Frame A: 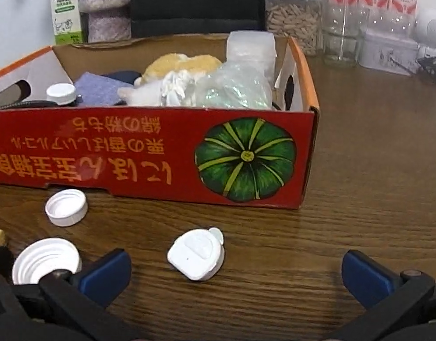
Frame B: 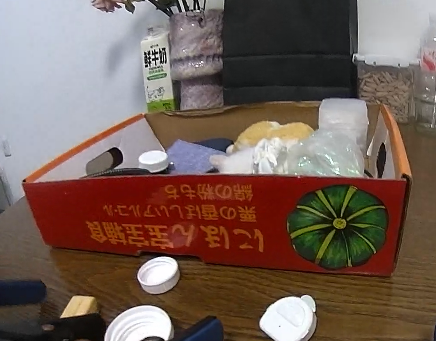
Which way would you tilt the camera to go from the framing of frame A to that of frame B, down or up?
Up

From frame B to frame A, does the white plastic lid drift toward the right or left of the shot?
Left

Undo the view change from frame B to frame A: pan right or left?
Left

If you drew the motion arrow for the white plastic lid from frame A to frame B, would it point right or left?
Right

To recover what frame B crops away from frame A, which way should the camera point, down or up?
Down

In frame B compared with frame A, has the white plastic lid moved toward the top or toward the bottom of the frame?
Toward the bottom

